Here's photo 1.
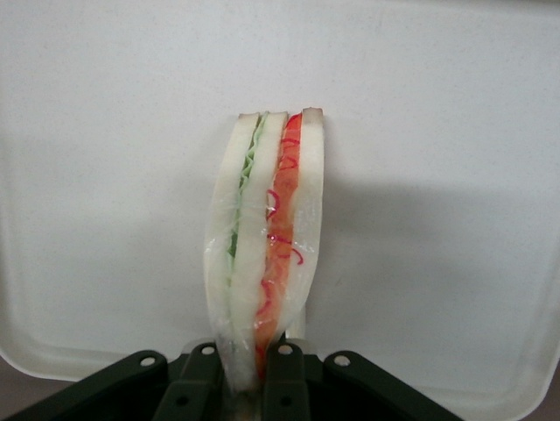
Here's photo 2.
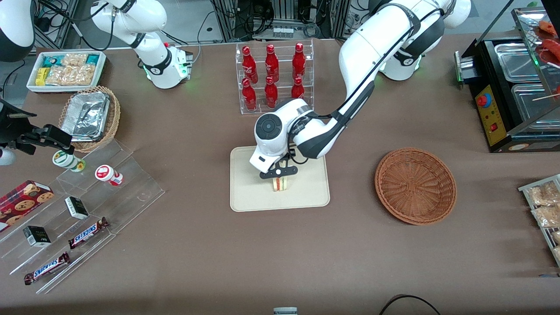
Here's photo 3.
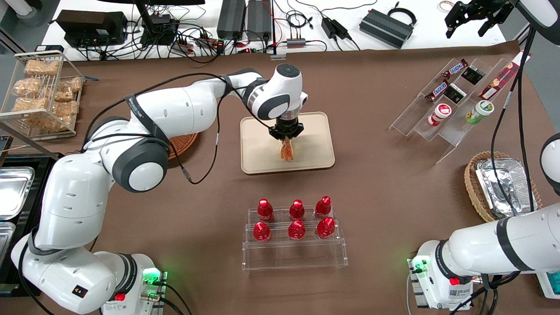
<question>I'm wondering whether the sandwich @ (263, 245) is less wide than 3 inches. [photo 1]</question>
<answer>yes</answer>
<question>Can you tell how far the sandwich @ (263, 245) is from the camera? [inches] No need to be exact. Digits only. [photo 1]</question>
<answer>5</answer>
